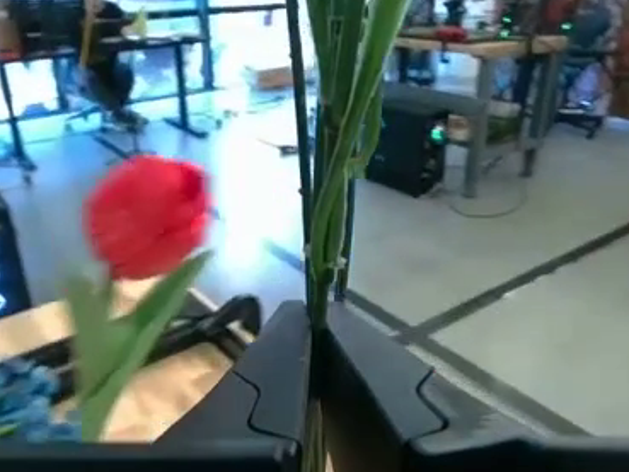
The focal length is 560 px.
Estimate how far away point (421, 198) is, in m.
3.214
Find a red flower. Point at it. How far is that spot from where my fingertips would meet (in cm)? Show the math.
Where the fingertips would meet: pixel (323, 328), depth ≈ 10.9 cm
Red flower: pixel (145, 207), depth ≈ 16.1 cm
Ahead = object depth − fingertip depth = 16.1 − 10.9 = 5.2 cm
Right of the fingertips ≈ -4.7 cm
Down from the fingertips ≈ -2.6 cm
Distance = √(ahead² + right² + down²) = √(5.2² + (-4.7)² + (-2.6)²) = 7.5 cm
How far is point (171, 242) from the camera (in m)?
0.170
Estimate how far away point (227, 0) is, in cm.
501.7
